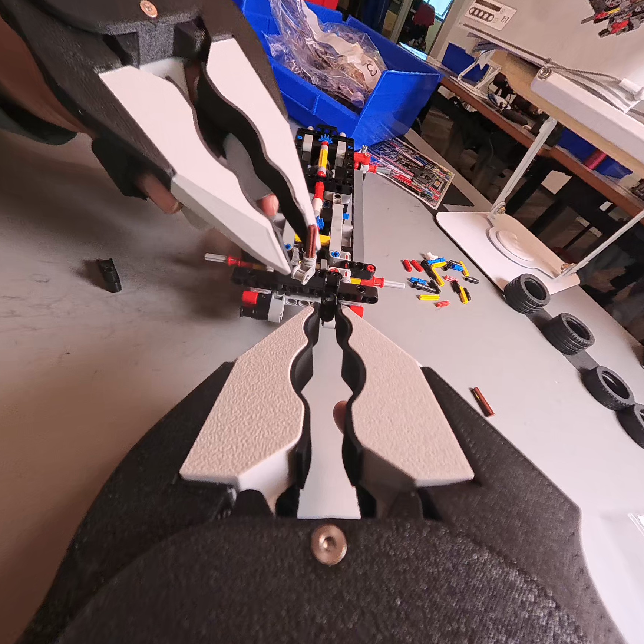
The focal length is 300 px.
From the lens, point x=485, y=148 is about 1771mm away.
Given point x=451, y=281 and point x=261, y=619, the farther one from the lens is point x=451, y=281.
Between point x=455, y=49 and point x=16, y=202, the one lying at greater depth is point x=455, y=49.
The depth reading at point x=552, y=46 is 318mm.
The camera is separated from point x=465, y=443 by 68mm.
